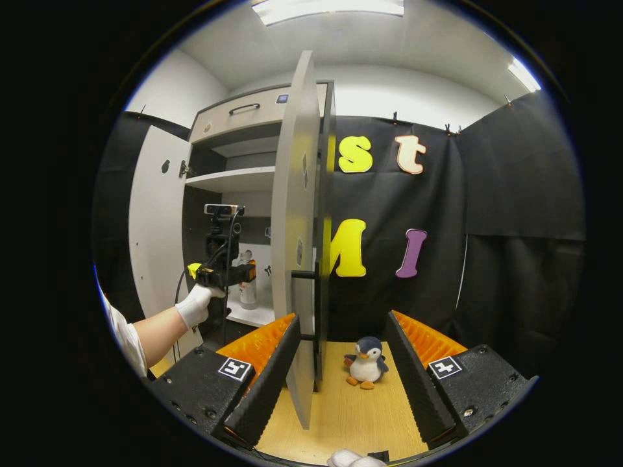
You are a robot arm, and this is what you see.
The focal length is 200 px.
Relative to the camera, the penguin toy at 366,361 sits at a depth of 49.3cm.
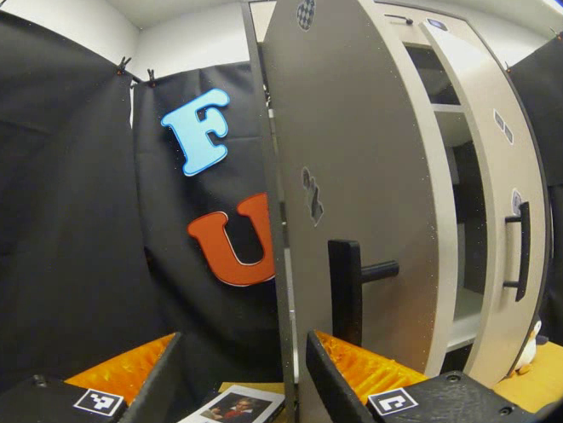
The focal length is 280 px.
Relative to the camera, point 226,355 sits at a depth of 90.8cm.
